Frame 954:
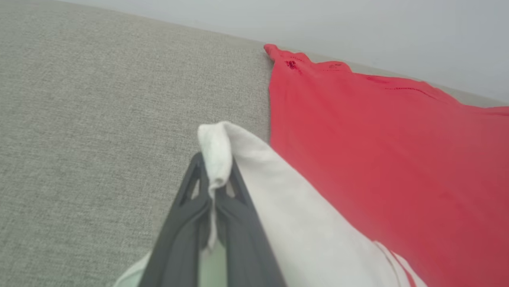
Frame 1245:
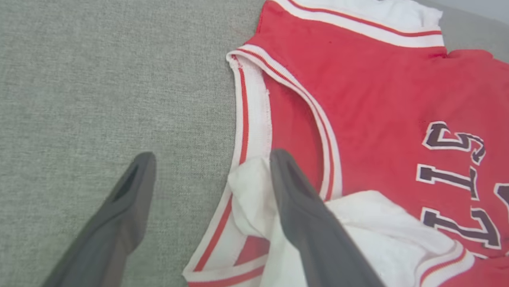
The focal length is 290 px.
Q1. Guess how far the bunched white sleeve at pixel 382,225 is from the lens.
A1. 17.2 centimeters

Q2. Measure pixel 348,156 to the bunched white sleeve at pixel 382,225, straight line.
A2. 5.0 centimeters

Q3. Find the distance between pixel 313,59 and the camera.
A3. 22.9 centimeters

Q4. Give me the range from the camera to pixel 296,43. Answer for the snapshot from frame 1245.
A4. 23.0 centimeters

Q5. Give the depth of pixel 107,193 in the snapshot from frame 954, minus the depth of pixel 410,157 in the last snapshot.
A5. -5.6 centimeters

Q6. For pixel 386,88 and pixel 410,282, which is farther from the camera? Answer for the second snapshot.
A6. pixel 386,88

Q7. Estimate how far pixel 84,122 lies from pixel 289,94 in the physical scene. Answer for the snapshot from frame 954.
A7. 17.9 centimeters

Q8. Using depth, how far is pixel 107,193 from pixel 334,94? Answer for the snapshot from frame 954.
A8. 22.6 centimeters

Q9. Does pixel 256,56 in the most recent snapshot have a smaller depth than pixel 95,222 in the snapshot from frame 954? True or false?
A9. false

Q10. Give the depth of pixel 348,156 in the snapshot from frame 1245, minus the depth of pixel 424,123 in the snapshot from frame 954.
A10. -10.3 centimeters

